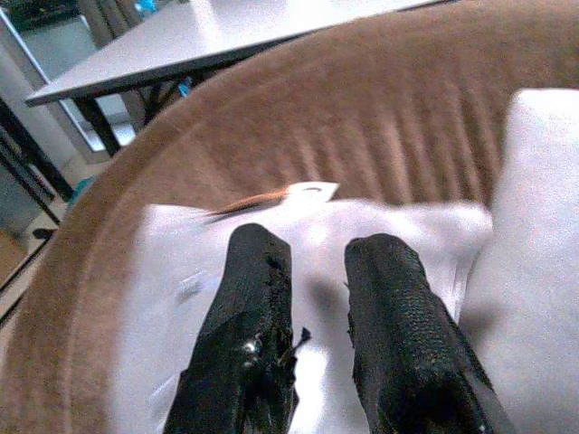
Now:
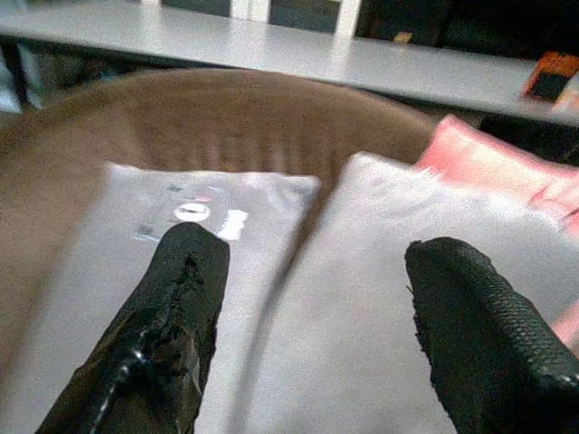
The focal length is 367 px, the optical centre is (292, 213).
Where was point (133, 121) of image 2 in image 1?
[205, 146]
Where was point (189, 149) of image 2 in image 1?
[277, 158]
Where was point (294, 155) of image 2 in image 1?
[412, 121]
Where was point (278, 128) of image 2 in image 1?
[380, 94]
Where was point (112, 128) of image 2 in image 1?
[185, 163]
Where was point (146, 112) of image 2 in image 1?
[216, 130]
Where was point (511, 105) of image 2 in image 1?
out of view
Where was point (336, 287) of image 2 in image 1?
[566, 357]
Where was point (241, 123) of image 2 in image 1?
[330, 104]
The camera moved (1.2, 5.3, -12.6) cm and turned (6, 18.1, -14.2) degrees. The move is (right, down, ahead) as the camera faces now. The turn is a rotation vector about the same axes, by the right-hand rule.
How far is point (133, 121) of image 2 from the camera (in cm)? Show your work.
Same point in image 1: (205, 146)
Lens distortion: small
With the camera's turn undone = (205, 146) rotated by (-6, -18.1, 14.2) degrees = (90, 142)
Disparity in x = 90 − 133 = -43 px
Pixels from centre = 90 − 292 = -202 px
Depth = (focal length × move right − pixels from centre × move ahead) / disparity = (367 × 1.2 − (-202) × (-12.6)) / (-43) = (440.4 − 2545.2) / (-43) = -2104.8 / (-43) = 48.9 cm
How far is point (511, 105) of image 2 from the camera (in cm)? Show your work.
Same point in image 1: out of view, so can't triangulate
Depth by eye ≈ 82.3 cm
